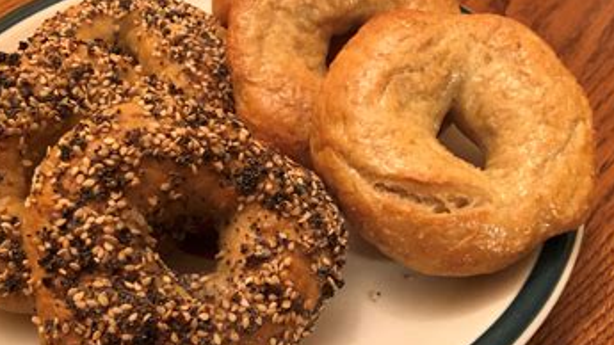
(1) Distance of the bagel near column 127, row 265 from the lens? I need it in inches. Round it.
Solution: From where the picture was taken, the bagel near column 127, row 265 is about 17 in away.
